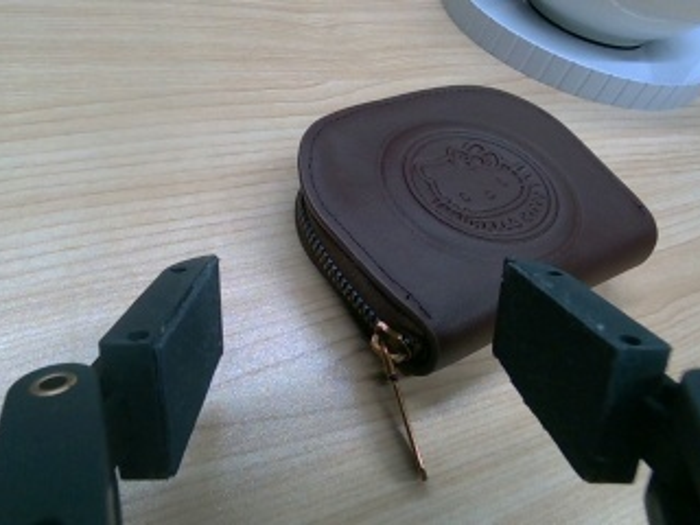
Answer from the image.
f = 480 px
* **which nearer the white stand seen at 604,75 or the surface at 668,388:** The surface at 668,388.
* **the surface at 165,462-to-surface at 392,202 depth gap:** 7 centimetres.
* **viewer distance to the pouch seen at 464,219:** 14 centimetres.
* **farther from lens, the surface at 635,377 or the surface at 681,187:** The surface at 681,187.
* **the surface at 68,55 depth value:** 18 centimetres.
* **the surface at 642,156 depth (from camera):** 24 centimetres.
